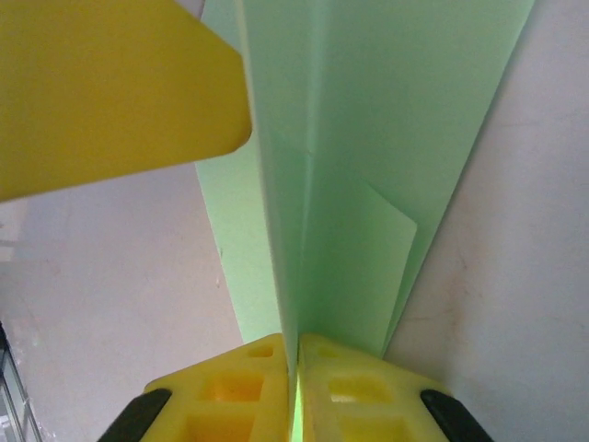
**Question:** Along the approach vector, what's the offset from the TCP to the paper plane @ 368,138, in mm?
**Answer:** 13 mm from the fingertips.

**Question:** From the wrist cam's point of view, where is the paper plane @ 368,138 relative to the gripper's aim, horizontally and vertically, in mm?
**Answer:** Translate 16 mm right and 52 mm up.

